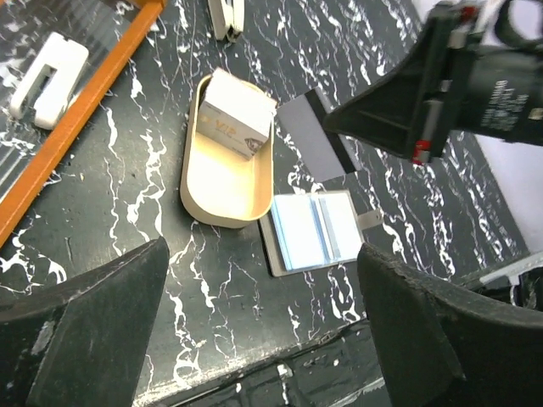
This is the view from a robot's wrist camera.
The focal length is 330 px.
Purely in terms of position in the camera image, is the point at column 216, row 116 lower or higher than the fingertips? Higher
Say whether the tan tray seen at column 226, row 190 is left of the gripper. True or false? True
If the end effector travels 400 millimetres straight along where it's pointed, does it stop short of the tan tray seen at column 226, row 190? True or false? False
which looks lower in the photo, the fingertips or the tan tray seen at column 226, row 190 The fingertips
